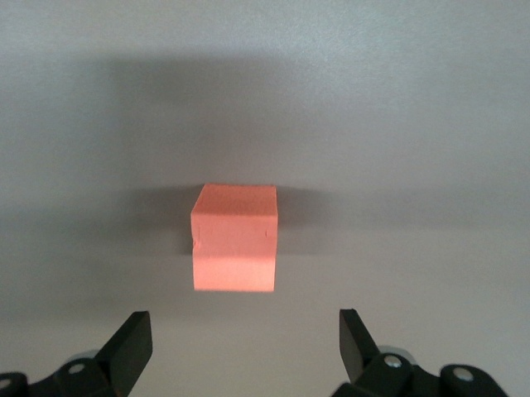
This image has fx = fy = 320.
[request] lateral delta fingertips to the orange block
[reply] Left by 0.011 meters
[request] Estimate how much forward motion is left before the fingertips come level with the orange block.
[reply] About 0.060 meters
